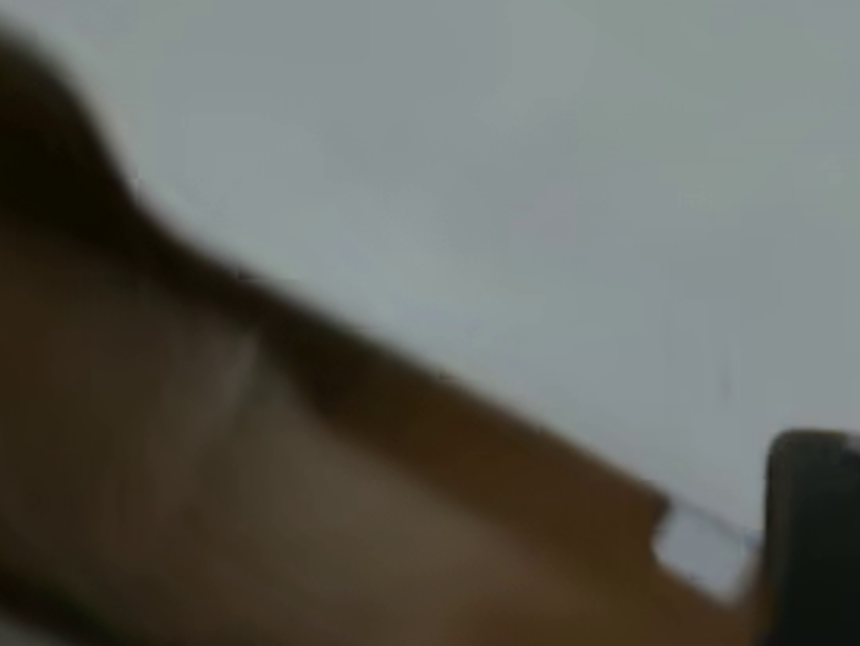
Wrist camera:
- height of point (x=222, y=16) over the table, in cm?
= 0.0
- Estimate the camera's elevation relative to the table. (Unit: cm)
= 49.3
